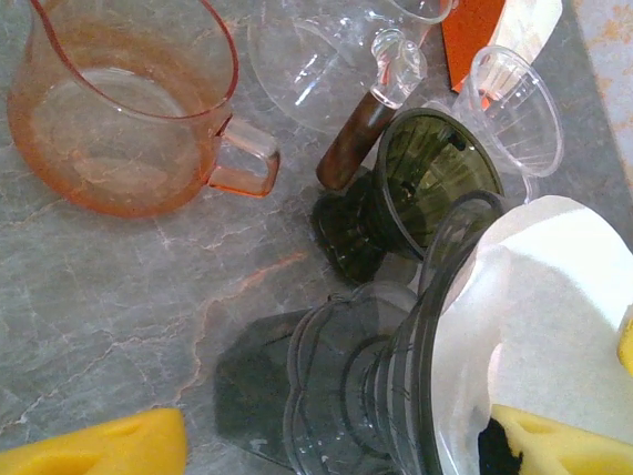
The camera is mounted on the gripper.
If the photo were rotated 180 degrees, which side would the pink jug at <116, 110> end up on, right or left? Right
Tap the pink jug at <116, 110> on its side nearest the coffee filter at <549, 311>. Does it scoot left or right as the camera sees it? Left
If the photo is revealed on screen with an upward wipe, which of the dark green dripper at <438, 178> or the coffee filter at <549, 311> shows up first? The coffee filter
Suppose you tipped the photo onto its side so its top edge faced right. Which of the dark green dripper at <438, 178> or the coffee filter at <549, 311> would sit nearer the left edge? The coffee filter
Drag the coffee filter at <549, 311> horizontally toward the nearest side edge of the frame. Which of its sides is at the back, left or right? Left
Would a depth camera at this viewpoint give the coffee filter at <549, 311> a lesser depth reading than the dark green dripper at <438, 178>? Yes
